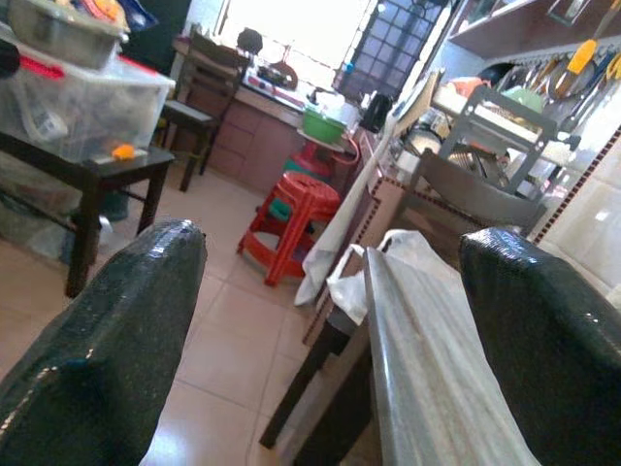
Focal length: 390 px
whats closer to the camera point (x=311, y=280) or point (x=548, y=438)
=> point (x=548, y=438)
Estimate the distance between the camera and point (x=423, y=309).
=> Looks like 0.45 m.
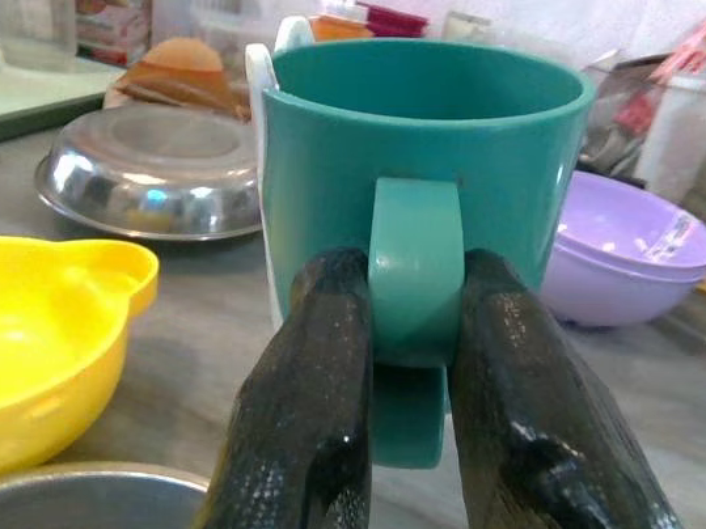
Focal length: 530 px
whats closer to the camera point (x=54, y=46) or point (x=163, y=53)
=> point (x=163, y=53)
Estimate the distance between the camera and point (x=155, y=445).
=> Looks like 0.22 m.
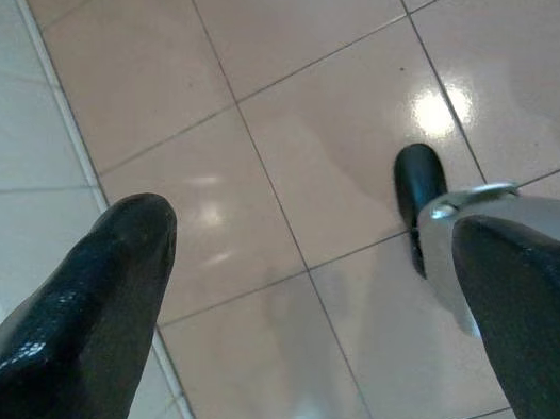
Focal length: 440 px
Estimate the distance between the camera and point (x=206, y=16).
=> Looks like 0.70 m.
